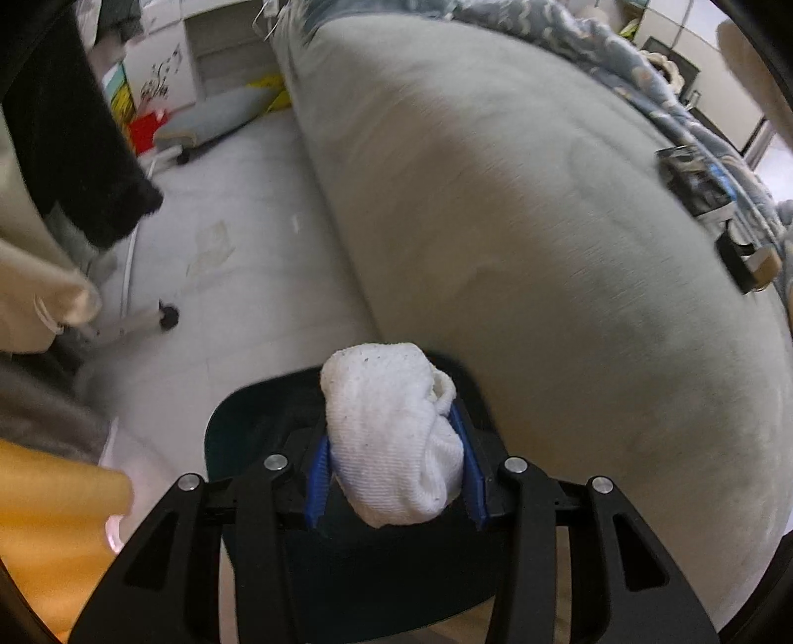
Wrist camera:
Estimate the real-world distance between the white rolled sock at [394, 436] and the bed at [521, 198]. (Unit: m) It's about 0.151 m.
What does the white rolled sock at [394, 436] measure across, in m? About 0.038 m across.
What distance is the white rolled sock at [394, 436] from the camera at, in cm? Its depth is about 8.5 cm.
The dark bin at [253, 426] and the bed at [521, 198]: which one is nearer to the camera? It's the bed.
